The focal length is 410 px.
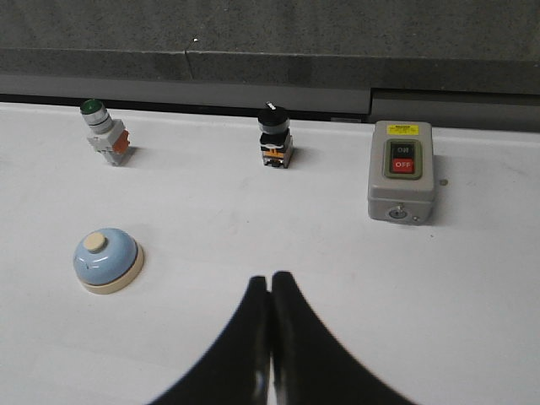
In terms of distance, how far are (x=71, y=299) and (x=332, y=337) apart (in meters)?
0.382

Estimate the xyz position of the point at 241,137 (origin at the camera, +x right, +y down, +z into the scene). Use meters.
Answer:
(-0.033, -0.072, 0.534)

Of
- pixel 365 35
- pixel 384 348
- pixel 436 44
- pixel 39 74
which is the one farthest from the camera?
pixel 39 74

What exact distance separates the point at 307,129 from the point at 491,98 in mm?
209

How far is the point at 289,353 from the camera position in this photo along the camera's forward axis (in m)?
0.075

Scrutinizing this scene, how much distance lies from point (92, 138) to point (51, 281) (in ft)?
0.556

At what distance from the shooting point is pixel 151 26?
56.0 centimetres

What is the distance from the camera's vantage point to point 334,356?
7.3cm

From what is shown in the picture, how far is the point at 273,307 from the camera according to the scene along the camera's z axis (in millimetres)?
92

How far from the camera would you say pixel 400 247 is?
396 millimetres

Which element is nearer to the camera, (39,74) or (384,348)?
(384,348)

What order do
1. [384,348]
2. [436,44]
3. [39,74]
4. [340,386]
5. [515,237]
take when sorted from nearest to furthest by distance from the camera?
[340,386] → [384,348] → [515,237] → [436,44] → [39,74]

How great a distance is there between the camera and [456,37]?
1.499 ft

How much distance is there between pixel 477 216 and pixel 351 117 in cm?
19.9

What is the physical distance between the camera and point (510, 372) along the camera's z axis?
0.311 m

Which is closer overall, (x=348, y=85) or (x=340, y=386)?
(x=340, y=386)

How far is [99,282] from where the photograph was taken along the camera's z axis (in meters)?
0.385

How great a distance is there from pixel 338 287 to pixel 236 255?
0.105m

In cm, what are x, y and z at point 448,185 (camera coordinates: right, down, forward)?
(19.1, -0.8, 44.0)

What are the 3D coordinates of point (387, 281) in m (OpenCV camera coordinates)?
(0.108, 0.079, 0.374)

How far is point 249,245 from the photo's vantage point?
1.376 feet

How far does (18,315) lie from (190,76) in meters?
0.323
